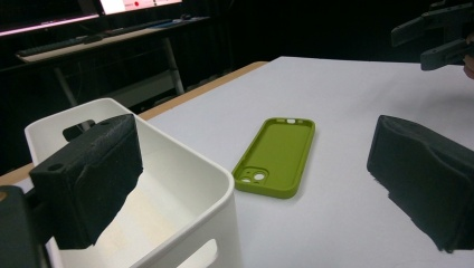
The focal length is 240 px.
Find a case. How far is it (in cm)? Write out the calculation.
Pixel: (276, 156)
Edges: (248, 147), (306, 163)
Size in the image = √((306 − 248)² + (163 − 147)²) = 60 px
True size ≈ 8.0 cm
Depth = focal length × true size ÷ size in the image = 240 × 8.0 ÷ 60 = 32.0 cm
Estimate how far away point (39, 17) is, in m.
1.318
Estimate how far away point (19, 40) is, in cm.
138.0
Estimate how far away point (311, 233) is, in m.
0.218
